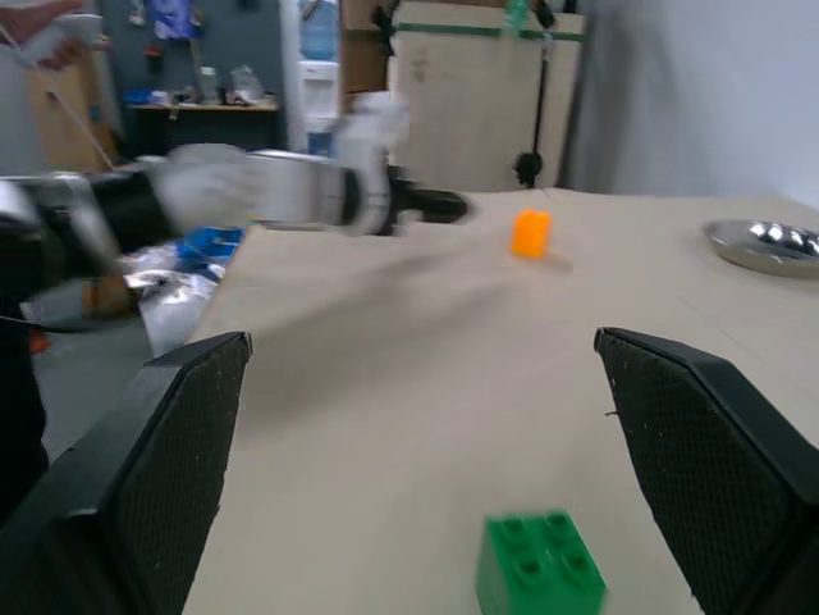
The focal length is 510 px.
**Question:** Do you know how wide the orange cube @ column 531, row 231 is?
Options: 1.5 inches | 2.3 inches | 3.4 inches
**Answer:** 1.5 inches

**Question:** The orange cube @ column 531, row 231 is how far from the camera?
Options: 12.1 inches | 7.1 inches | 4.2 inches | 20.7 inches
**Answer:** 20.7 inches

**Question:** Work out how far the green cube @ column 540, row 566 is from the camera's viewpoint.
Options: 6.6 inches | 13.2 inches | 3.3 inches
**Answer:** 6.6 inches

**Question:** Any idea how far the green cube @ column 540, row 566 is from the orange cube @ column 531, row 231?
Options: 27.3 inches | 9.3 inches | 46.8 inches | 15.9 inches
**Answer:** 15.9 inches

